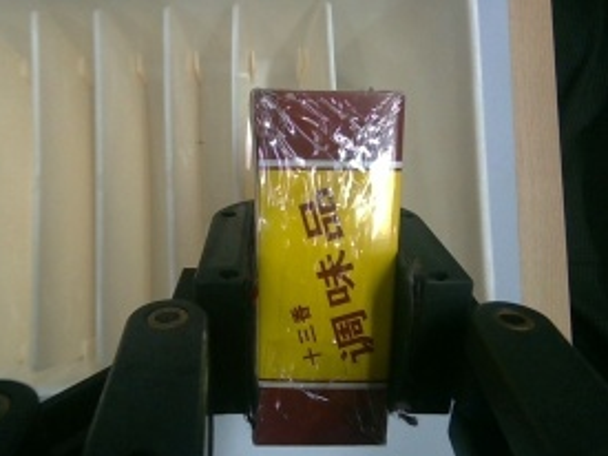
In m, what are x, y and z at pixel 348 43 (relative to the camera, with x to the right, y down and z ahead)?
(0.019, -0.079, 0.207)

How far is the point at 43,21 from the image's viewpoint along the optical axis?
6.41 inches

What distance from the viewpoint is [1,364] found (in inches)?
6.34

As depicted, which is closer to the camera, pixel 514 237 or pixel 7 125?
pixel 7 125

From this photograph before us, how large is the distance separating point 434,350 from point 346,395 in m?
0.019

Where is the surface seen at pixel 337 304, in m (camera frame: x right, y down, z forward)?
(0.005, 0.012, 0.075)

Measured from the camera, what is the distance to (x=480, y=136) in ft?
0.454

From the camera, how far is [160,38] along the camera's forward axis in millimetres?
187

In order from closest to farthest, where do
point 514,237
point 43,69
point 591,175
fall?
point 43,69 → point 514,237 → point 591,175

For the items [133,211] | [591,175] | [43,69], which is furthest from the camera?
[591,175]

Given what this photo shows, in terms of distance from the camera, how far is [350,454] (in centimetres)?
21.9

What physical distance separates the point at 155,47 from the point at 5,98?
62mm

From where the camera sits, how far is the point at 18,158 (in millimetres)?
179

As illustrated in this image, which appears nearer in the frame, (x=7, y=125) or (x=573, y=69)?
(x=7, y=125)

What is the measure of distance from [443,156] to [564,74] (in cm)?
21.1

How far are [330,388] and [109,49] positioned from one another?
5.89 inches

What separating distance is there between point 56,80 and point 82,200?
45 mm

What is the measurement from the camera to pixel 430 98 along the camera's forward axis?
0.165 metres

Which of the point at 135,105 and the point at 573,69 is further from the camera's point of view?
the point at 573,69

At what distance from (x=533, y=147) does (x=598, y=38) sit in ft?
0.442

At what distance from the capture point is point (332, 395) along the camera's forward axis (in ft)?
0.263

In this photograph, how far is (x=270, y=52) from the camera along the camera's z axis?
208mm

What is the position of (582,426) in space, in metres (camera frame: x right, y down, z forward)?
(0.030, 0.021, 0.053)
